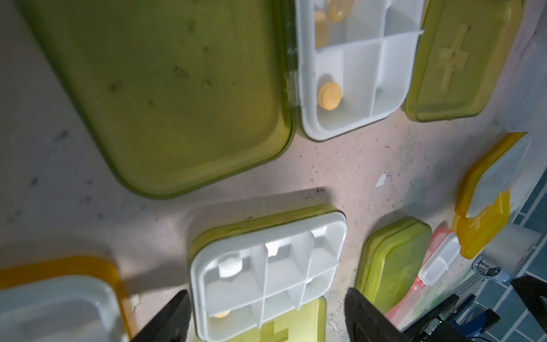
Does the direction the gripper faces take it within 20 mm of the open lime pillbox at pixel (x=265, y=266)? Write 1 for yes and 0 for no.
1
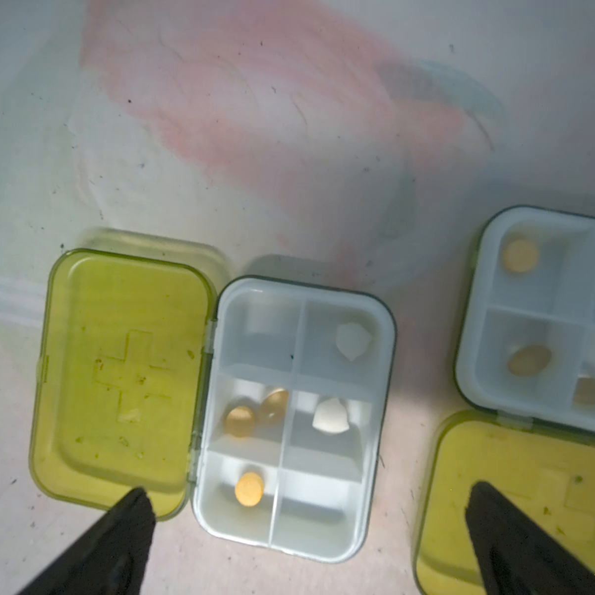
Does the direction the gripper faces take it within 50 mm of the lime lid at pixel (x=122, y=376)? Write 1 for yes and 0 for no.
0
